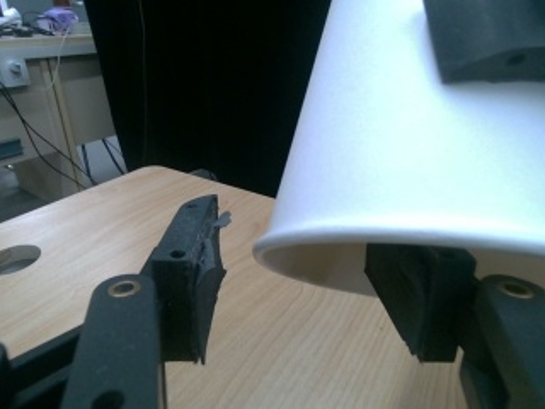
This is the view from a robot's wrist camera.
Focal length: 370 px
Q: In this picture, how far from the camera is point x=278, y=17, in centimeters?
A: 105.5cm
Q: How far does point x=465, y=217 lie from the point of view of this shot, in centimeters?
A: 6.8cm
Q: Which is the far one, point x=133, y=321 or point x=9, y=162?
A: point x=9, y=162
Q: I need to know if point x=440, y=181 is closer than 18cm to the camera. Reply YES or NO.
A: YES
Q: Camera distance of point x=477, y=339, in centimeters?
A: 7.1cm
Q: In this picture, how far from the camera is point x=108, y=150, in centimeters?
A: 168.1cm
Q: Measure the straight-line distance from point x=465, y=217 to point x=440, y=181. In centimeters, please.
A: 0.8cm
